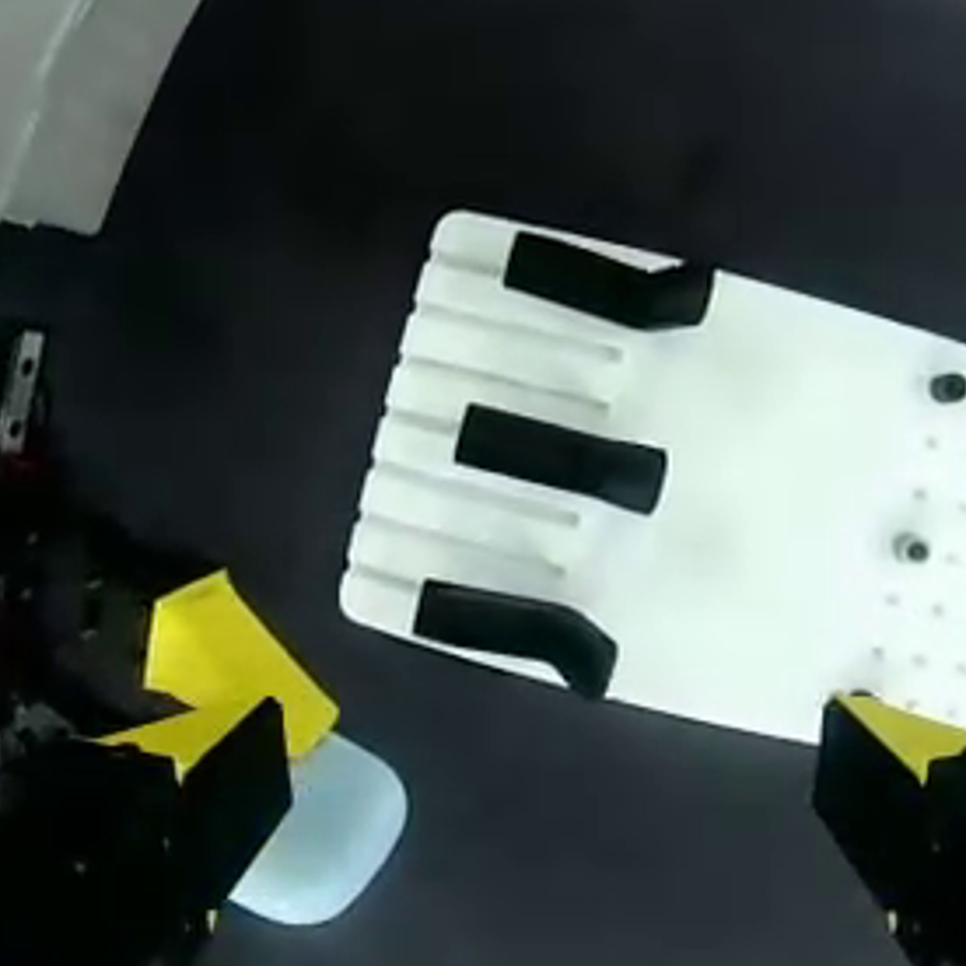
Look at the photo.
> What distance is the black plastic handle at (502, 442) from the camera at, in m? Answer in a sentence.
The estimated depth of the black plastic handle at (502, 442) from the camera is 0.239 m.
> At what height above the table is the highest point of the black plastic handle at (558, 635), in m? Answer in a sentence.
Measured up from the table, the highest point of the black plastic handle at (558, 635) is at 0.044 m.
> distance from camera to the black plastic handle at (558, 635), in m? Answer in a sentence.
The distance from the camera to the black plastic handle at (558, 635) is 0.237 m.
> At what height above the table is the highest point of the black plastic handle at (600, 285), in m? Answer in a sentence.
Measured up from the table, the highest point of the black plastic handle at (600, 285) is at 0.042 m.
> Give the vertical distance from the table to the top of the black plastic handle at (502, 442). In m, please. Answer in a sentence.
The top of the black plastic handle at (502, 442) is 0.042 m above the table.
